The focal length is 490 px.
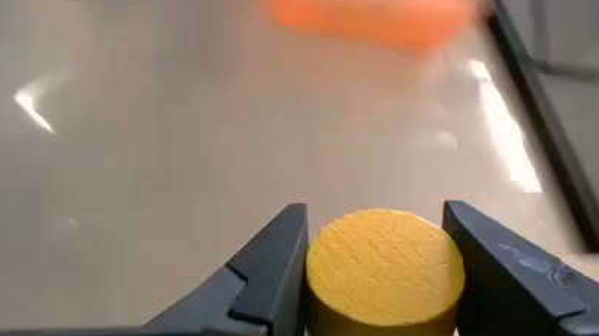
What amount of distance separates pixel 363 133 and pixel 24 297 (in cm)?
23.1

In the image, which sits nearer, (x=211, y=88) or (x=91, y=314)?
(x=91, y=314)

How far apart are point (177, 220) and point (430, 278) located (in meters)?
0.22

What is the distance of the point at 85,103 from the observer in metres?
0.30

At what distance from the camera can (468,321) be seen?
90 mm

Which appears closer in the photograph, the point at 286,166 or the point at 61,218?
the point at 61,218

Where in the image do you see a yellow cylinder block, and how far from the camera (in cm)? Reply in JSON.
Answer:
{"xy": [383, 284], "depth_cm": 8.3}

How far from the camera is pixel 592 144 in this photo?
5.658 feet

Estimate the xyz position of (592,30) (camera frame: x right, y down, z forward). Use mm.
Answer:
(1372, -643, 2138)

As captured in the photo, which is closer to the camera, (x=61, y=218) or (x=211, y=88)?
(x=61, y=218)

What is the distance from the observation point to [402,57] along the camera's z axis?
418 millimetres

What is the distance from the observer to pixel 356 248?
0.09 meters

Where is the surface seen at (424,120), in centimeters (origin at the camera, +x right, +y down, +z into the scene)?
(10.3, -3.9, 38.9)

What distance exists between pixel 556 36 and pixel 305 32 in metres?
2.01

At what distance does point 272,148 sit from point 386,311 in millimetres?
255

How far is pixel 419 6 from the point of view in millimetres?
377

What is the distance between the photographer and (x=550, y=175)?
406 millimetres

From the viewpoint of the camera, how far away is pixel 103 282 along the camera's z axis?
10.20 inches
